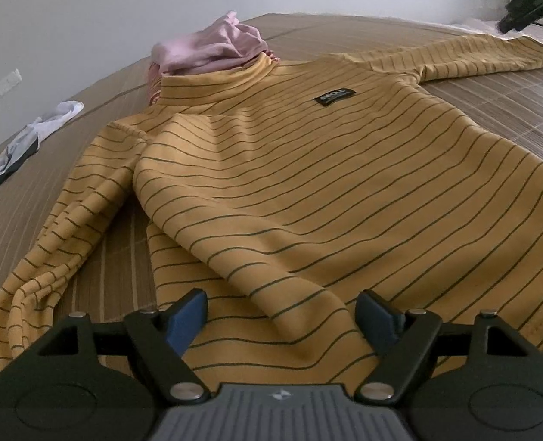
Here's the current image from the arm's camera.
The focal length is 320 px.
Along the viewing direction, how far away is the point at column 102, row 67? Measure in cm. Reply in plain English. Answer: From the lens, the point at column 102, row 67 is about 137.6 cm away.
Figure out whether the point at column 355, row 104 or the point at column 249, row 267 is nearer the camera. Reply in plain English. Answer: Of the point at column 249, row 267 and the point at column 355, row 104, the one in front from the camera's view is the point at column 249, row 267.
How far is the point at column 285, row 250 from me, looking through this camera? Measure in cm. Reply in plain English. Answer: The camera sees the point at column 285, row 250 at a depth of 17.9 cm.
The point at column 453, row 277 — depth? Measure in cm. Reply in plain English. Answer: From where the picture was taken, the point at column 453, row 277 is about 14.2 cm away.
